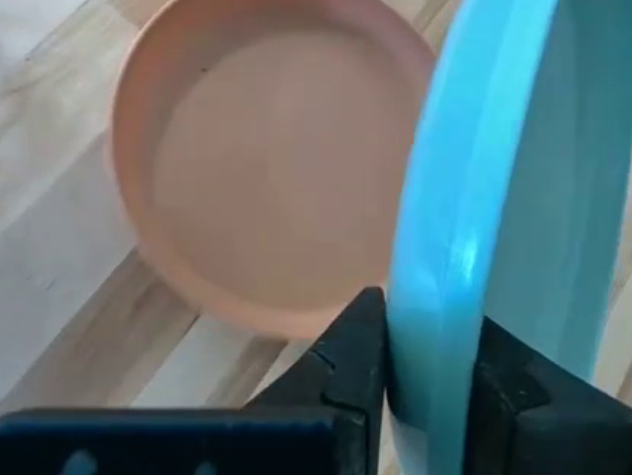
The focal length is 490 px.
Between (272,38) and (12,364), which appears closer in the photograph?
(12,364)

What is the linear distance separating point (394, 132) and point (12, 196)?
0.190 m

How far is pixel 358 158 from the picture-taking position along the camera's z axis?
0.275m

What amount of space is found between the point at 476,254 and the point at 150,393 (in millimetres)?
208

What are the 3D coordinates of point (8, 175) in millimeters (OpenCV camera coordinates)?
(-131, -27, 224)

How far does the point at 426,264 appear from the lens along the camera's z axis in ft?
0.242

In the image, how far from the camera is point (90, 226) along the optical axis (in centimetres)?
23.3

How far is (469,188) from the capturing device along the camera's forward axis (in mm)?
68

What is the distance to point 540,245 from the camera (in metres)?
0.158

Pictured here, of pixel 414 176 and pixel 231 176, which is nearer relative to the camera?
pixel 414 176

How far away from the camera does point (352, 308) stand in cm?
9.3

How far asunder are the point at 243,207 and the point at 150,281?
0.056 metres

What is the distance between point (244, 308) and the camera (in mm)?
248

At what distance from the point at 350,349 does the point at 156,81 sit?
0.665 ft

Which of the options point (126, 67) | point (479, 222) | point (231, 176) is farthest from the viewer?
point (231, 176)

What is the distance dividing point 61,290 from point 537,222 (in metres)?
0.200

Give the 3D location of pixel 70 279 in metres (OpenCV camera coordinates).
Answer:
(-0.108, 0.019, 0.230)

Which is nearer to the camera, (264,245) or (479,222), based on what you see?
(479,222)

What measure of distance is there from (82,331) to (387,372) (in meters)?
0.188

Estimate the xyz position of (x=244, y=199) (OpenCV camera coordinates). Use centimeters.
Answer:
(-3.5, -1.9, 25.4)

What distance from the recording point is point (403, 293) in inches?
3.05

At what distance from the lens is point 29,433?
3.6 cm

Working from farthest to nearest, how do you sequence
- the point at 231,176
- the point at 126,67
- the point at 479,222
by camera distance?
1. the point at 231,176
2. the point at 126,67
3. the point at 479,222
